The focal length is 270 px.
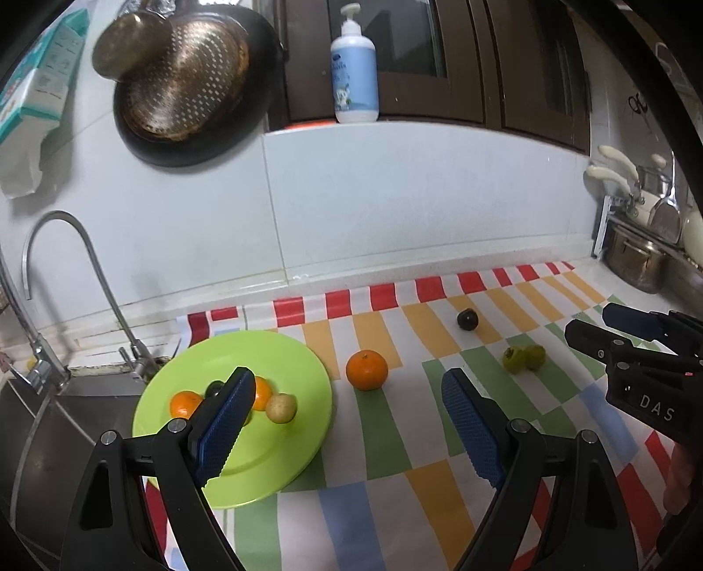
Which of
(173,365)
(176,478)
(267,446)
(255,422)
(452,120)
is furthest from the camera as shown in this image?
(452,120)

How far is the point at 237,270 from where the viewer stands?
0.355 m

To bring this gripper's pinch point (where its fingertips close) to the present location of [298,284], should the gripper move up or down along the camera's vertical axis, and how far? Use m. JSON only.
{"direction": "up", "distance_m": 0.054}

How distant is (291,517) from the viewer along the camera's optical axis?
15.0 cm

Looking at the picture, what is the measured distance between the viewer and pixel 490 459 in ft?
0.209

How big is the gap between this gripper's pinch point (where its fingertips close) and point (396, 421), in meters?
0.127

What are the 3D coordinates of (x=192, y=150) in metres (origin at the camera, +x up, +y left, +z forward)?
(0.170, 0.179, 0.239)

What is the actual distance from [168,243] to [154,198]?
0.220ft

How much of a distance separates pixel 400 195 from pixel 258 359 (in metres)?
0.279

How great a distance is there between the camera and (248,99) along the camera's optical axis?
0.219 m

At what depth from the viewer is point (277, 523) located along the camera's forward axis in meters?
0.145

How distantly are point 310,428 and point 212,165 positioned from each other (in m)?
0.312

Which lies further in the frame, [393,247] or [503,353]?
[393,247]

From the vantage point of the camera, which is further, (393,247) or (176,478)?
(393,247)

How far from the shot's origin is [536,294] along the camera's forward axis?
36.5 cm

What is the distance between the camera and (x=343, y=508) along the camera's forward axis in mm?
157

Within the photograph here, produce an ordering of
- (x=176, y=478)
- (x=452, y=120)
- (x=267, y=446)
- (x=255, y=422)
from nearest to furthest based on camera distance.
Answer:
(x=176, y=478)
(x=267, y=446)
(x=255, y=422)
(x=452, y=120)

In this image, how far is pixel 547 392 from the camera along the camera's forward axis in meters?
0.215

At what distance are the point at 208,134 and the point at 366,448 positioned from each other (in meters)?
0.352

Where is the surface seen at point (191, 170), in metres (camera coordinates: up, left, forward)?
(0.161, 0.196, 0.270)

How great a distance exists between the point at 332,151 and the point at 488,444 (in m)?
0.331

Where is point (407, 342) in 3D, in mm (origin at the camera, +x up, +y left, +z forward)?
(-52, -69, 311)

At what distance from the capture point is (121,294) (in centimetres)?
32.5

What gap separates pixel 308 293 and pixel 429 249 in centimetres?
19.5

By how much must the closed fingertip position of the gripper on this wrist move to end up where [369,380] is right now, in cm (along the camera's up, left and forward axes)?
(-4.2, -2.0, 11.5)

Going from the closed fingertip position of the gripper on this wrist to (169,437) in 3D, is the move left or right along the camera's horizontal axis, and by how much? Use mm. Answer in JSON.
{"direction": "left", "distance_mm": 55}

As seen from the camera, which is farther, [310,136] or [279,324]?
[279,324]
